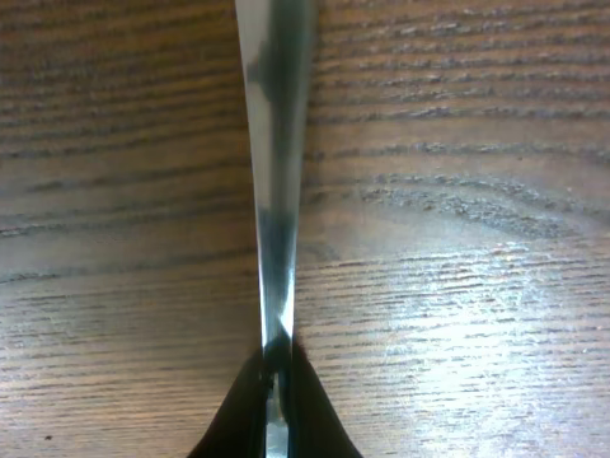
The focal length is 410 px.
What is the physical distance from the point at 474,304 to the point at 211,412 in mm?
67

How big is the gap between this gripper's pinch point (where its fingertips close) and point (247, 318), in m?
0.016

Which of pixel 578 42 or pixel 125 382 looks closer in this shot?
pixel 578 42

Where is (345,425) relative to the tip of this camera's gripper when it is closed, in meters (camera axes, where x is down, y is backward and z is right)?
(0.014, -0.009, 0.017)

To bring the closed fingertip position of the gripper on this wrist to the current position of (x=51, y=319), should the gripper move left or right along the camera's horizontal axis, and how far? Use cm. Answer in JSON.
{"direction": "left", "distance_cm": 5.0}

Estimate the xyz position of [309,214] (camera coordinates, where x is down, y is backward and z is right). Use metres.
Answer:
(-0.003, -0.082, 0.001)

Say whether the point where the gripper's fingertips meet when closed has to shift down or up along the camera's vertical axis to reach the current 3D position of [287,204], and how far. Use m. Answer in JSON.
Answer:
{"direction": "up", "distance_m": 0.039}

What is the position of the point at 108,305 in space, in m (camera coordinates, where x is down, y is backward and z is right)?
(0.017, -0.088, -0.043)

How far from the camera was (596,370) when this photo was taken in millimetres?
100

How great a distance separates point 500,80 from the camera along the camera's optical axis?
0.074 metres

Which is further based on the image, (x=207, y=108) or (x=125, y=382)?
(x=125, y=382)

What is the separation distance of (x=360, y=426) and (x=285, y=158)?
0.230 ft

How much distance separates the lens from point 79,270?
0.085 m

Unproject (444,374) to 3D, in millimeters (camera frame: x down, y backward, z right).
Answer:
(34, -98, 32)

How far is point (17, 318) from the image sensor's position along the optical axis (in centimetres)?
8.8

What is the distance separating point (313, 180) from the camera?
79 millimetres

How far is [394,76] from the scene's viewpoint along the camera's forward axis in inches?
2.88

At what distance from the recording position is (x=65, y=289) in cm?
8.6

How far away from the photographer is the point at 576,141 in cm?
7.9

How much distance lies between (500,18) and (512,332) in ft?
0.211

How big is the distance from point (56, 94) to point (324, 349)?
7.5cm

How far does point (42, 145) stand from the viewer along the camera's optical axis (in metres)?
0.074

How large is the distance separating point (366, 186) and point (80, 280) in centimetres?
6.3
